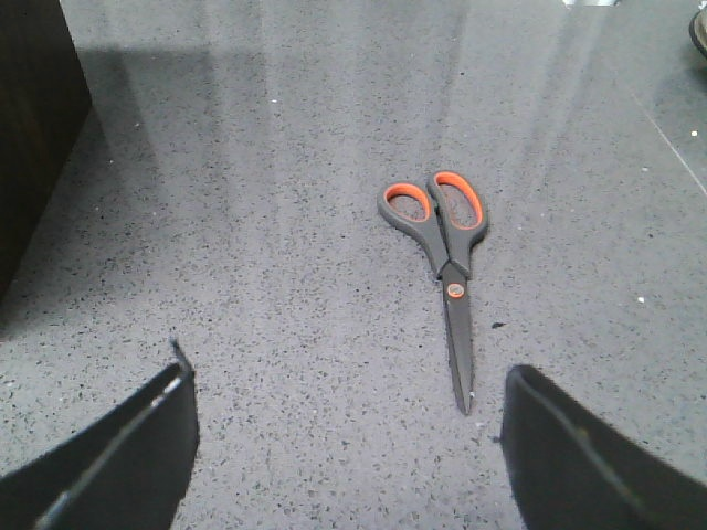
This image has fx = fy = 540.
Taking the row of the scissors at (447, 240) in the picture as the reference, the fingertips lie below it.
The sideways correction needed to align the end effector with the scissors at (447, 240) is 7 centimetres right.
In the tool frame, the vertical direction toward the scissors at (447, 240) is down.
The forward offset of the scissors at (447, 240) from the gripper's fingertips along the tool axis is 25 centimetres.
